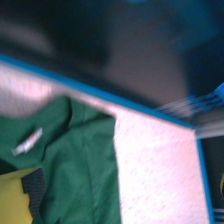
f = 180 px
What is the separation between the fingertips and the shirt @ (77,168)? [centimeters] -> About 15.5cm
